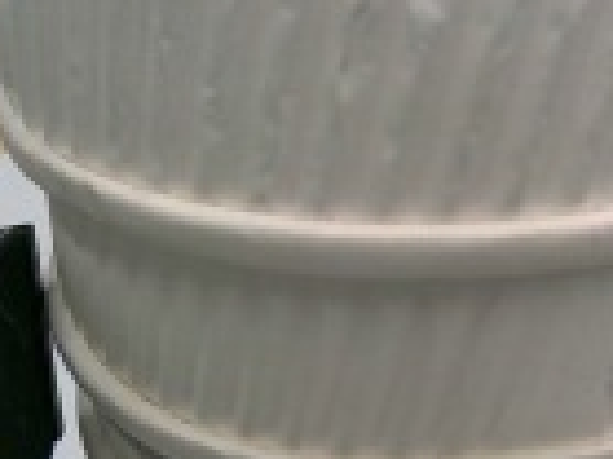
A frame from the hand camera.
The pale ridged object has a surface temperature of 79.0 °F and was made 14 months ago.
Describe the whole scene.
A blurry close-up shows a pale, off-white rounded object with fine vertical ridges and smooth raised bands curving around it. A dark shape sits at the lower left edge, with a small patch of light background beside it.
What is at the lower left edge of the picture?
A dark, nearly black object
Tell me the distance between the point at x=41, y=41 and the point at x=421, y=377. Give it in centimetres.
~3.2 cm
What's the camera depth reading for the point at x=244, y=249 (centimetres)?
~5.7 cm
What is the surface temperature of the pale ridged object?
Its surface temperature is 79.0 °F.
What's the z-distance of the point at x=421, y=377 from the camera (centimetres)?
~5.9 cm
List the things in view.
A ridged off-white round object, a dark object
